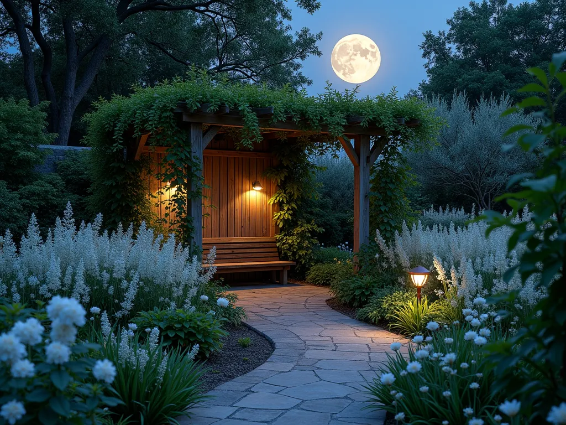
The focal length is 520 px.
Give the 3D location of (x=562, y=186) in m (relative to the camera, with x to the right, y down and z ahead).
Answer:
(0.78, -0.07, 1.45)

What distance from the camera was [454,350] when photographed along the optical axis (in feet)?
10.5

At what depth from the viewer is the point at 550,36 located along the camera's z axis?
2220 centimetres

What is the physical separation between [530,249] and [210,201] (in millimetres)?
8594

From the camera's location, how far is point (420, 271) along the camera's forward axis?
566 cm

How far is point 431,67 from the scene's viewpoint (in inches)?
999

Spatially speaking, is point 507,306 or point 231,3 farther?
point 231,3

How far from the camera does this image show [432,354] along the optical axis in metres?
3.06

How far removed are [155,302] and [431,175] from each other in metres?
12.4

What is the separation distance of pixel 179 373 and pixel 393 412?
1.35 metres

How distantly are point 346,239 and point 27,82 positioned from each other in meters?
10.8

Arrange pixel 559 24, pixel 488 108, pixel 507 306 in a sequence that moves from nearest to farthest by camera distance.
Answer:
pixel 507 306, pixel 488 108, pixel 559 24

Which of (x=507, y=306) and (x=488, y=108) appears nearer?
(x=507, y=306)

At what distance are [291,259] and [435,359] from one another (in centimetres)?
742

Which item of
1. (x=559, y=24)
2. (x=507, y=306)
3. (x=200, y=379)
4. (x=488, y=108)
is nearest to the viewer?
(x=200, y=379)

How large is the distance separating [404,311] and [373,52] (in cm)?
799

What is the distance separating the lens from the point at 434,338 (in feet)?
11.9

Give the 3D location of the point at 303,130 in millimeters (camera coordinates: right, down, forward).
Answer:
(318, -1253, 7980)

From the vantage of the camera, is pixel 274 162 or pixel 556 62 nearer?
pixel 556 62

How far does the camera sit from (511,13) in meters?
22.7

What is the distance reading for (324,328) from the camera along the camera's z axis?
620 centimetres

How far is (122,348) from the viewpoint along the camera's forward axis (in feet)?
10.1

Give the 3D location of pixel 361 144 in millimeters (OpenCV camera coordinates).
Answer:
(1269, -1091, 8367)
